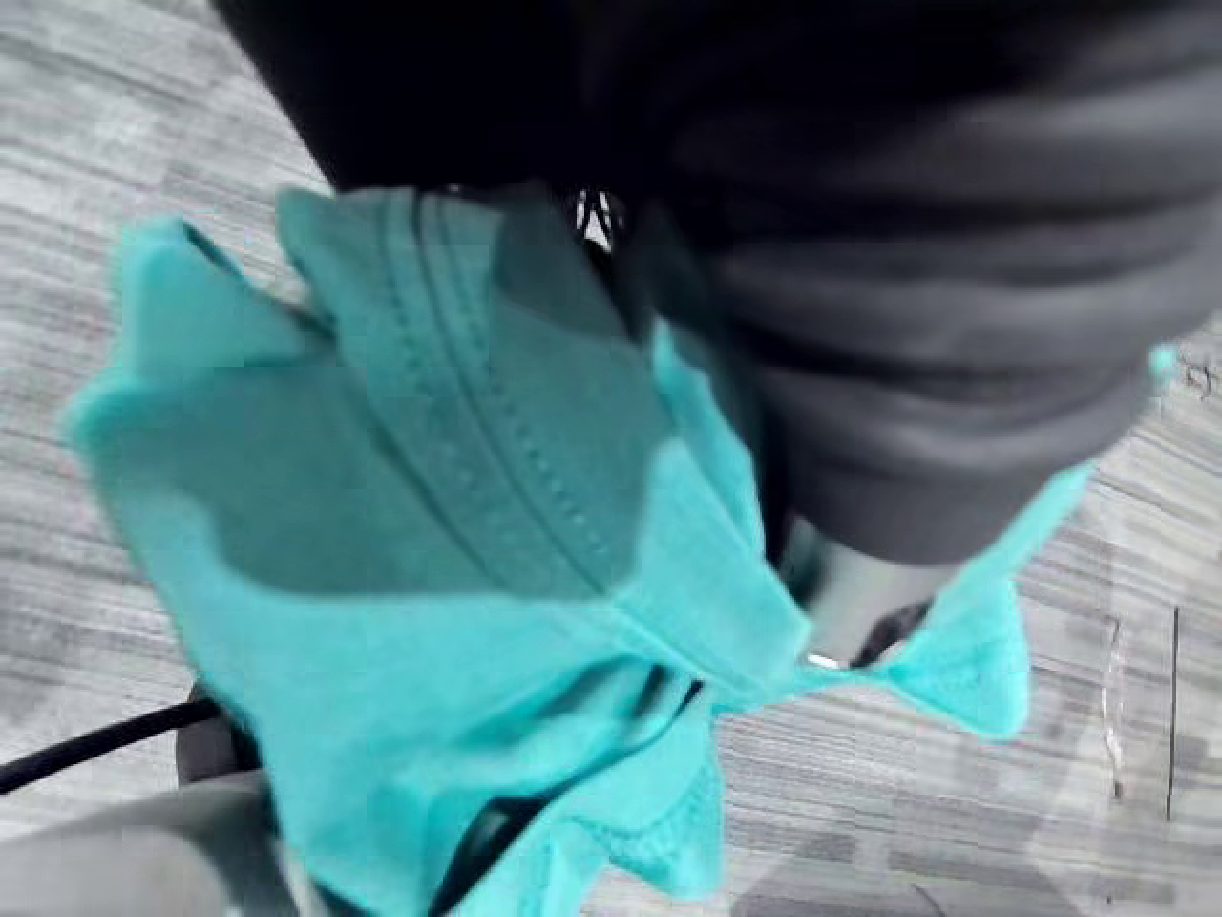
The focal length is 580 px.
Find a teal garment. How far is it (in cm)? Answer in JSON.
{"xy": [440, 516], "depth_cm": 6.0}
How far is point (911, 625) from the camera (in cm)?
7.4
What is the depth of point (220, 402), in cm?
5.8
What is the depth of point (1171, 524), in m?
0.937
